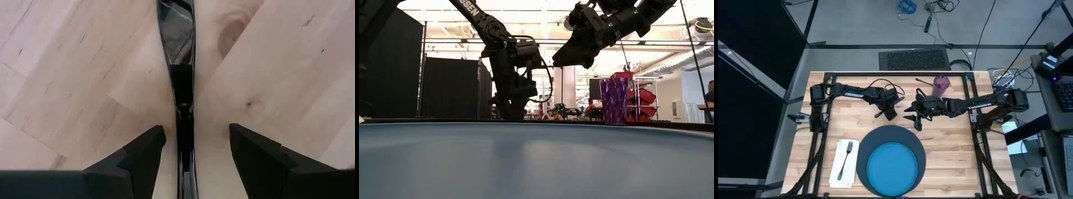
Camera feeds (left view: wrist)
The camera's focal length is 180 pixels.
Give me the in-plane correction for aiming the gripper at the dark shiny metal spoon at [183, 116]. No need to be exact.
Left by 0.01 m; up by 0.01 m.

